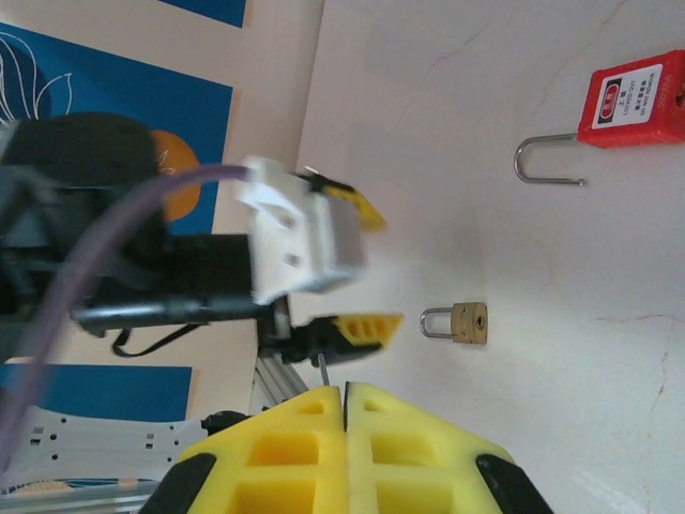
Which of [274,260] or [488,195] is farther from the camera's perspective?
[488,195]

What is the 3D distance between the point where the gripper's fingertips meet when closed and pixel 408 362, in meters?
0.30

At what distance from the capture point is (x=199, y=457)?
6.3 centimetres

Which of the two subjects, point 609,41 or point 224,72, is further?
point 224,72

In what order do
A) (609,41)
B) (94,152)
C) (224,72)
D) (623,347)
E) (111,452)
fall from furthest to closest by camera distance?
(224,72), (111,452), (609,41), (623,347), (94,152)

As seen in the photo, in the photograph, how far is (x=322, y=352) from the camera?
0.840ft

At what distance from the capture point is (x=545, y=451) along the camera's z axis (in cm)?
24.8

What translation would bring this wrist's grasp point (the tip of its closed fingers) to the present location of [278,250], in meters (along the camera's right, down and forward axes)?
(-0.033, -0.037, 0.123)

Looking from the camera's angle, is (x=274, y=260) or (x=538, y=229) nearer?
(x=274, y=260)

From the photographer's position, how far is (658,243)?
0.21 metres

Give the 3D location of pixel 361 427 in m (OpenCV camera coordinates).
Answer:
(0.004, 0.029, 0.072)

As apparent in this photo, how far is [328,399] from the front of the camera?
0.08m

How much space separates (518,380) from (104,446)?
0.41 meters

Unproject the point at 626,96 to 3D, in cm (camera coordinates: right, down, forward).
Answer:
(14.4, -8.0, 20.9)

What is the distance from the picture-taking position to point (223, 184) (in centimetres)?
78.7

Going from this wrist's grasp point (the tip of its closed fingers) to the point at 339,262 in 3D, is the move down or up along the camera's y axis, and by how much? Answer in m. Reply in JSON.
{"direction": "up", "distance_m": 0.031}

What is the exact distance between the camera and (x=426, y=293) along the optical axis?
14.70 inches

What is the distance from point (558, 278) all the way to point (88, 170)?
25.7 centimetres

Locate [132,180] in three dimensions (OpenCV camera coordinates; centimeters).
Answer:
(-8.9, -3.3, 17.9)

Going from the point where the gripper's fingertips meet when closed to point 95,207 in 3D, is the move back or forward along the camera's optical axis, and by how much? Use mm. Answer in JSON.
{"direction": "forward", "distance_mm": 85}

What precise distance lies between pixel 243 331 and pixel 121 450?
404mm

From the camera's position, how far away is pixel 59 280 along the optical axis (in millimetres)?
214

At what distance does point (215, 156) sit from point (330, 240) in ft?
2.12

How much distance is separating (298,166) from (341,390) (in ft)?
1.43

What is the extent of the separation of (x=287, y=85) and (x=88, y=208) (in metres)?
0.70

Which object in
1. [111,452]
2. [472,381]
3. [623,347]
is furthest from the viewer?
[111,452]

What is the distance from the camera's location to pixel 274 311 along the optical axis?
0.25 meters
